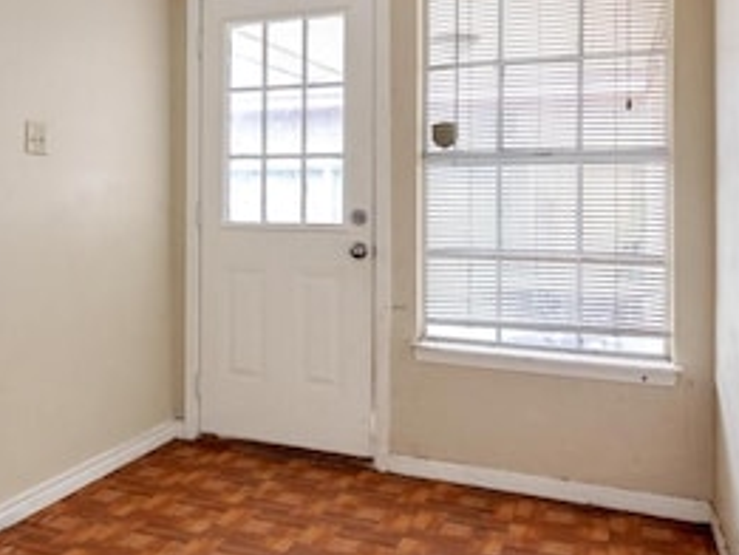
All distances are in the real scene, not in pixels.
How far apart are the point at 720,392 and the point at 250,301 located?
6.19ft

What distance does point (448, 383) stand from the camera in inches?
145

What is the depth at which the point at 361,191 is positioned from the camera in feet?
12.2

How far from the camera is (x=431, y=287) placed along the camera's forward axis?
147 inches

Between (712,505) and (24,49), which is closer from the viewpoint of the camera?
(24,49)

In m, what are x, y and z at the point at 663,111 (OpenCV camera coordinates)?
(1.08, -0.65, 3.44)

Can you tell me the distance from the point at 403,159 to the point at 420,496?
1398 millimetres

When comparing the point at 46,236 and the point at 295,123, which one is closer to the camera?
the point at 46,236

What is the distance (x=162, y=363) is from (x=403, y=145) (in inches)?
61.2

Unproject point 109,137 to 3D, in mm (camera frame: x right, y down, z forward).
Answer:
(-1141, -616, 3403)

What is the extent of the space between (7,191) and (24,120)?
29cm

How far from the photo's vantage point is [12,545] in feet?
8.82

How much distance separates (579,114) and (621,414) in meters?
1.18

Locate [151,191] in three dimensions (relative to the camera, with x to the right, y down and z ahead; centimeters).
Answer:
(-104, -41, 377)

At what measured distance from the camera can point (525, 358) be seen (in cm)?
356

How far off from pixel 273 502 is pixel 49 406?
3.15 ft

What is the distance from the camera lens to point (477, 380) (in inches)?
144

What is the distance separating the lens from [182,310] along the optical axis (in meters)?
3.98

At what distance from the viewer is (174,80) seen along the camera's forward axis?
388 centimetres

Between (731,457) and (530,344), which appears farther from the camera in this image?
(530,344)

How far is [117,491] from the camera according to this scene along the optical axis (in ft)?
10.7
